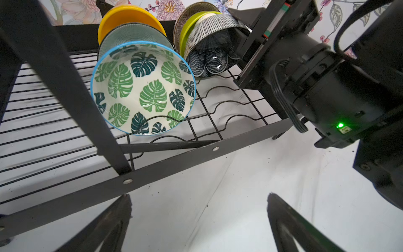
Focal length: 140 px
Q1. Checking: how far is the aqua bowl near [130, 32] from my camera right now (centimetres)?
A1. About 18.1 centimetres.

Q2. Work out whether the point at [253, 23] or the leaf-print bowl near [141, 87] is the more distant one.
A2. The leaf-print bowl near [141, 87].

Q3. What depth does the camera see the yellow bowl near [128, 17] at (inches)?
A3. About 8.4 inches.

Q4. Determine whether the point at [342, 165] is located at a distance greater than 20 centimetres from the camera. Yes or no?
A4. Yes.

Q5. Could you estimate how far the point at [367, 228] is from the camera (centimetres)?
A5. About 19.5 centimetres.

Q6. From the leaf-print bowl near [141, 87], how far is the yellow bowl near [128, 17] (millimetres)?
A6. About 101 millimetres.

